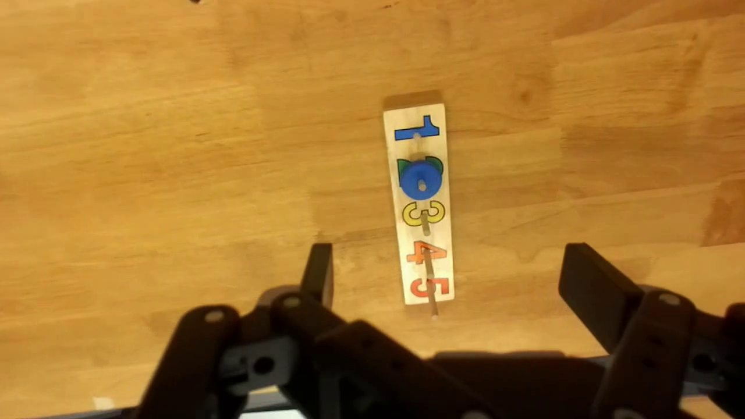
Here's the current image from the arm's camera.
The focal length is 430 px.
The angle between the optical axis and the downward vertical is 27°.
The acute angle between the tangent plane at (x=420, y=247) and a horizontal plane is 3°.
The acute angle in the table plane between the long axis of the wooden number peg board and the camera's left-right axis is 83°.
